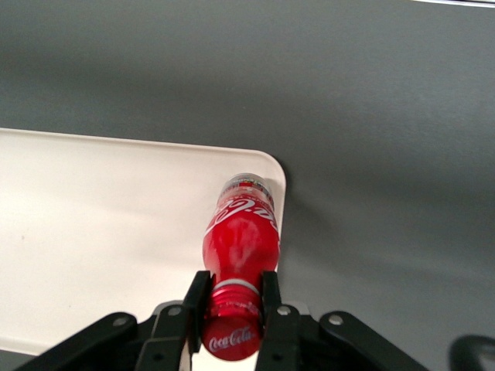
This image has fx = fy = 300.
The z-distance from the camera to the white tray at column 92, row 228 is 34.9 cm.
